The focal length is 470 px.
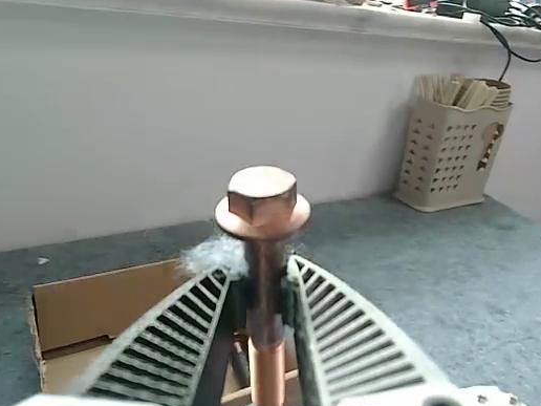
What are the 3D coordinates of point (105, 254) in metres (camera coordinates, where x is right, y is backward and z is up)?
(-0.173, -0.501, -0.054)

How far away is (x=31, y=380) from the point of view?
1.139ft

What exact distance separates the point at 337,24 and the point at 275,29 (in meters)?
0.07

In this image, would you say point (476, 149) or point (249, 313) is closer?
point (249, 313)

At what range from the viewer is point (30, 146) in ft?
1.51

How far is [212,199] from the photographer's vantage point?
23.12 inches

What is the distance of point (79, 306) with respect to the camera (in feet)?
1.22

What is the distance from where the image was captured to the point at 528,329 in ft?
1.52

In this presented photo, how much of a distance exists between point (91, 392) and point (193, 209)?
1.637 feet

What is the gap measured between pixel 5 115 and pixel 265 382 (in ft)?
1.32

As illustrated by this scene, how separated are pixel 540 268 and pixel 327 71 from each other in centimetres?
35.9

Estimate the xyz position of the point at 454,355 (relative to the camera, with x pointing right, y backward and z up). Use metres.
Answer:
(0.163, -0.420, -0.135)

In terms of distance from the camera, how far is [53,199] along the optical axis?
494 millimetres

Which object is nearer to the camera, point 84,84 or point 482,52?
point 84,84

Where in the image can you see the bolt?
(266, 298)

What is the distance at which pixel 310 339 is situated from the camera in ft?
0.32

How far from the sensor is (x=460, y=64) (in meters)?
0.70
